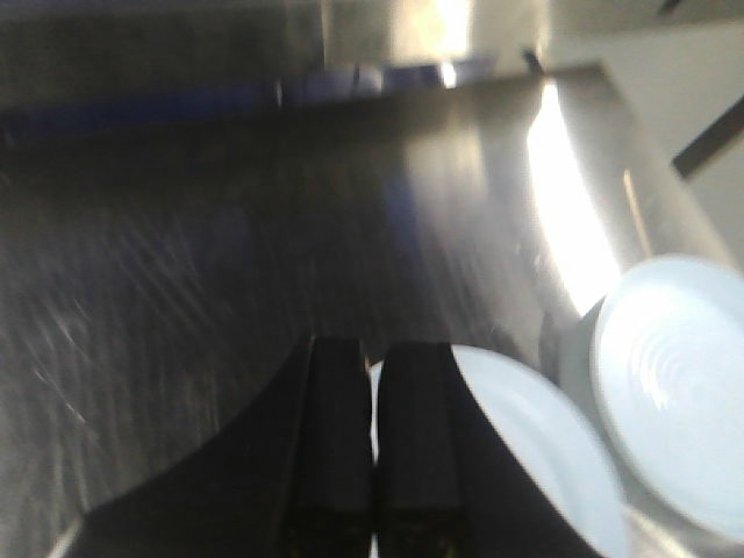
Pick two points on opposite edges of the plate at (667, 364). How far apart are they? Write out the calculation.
True span ≈ 16.5 cm
Opposite edges: (667, 257), (667, 502)
Apparent span = 502 - 257 = 245 px
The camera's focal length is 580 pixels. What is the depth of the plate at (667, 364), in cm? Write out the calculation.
Depth = focal length · true span / apparent span = 580 · 16.5 / 245 = 39.1 cm
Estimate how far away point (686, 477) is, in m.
0.346
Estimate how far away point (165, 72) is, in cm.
33.0
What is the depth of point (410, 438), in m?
0.086
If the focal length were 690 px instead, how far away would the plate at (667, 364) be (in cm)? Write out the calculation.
Depth = focal length · true span / apparent span = 690 · 16.5 / 245 = 46.5 cm
